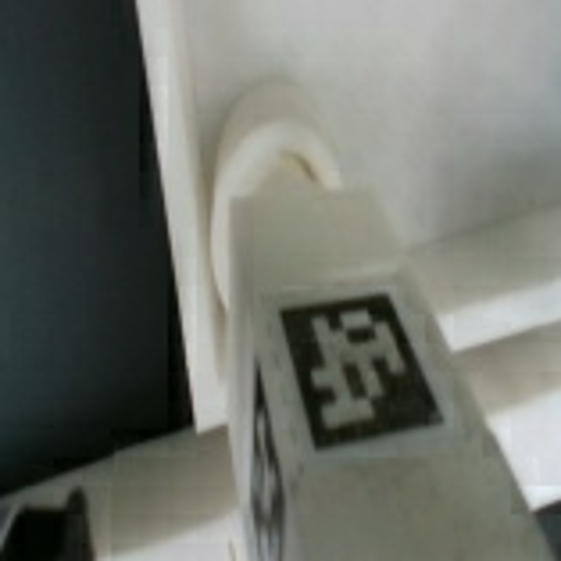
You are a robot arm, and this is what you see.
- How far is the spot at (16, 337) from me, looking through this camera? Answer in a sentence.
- The spot at (16, 337) sits 17 centimetres from the camera.
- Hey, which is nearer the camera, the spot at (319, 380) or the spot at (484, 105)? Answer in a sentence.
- For the spot at (319, 380) versus the spot at (484, 105), closer to the camera is the spot at (319, 380).
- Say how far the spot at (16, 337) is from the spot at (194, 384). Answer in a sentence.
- The distance of the spot at (16, 337) from the spot at (194, 384) is about 6 centimetres.
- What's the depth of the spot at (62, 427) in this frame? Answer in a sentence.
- Looking through the camera, the spot at (62, 427) is about 17 centimetres away.
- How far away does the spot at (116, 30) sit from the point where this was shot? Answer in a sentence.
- Relative to the camera, the spot at (116, 30) sits at a depth of 15 centimetres.
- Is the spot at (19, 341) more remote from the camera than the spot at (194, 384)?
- yes
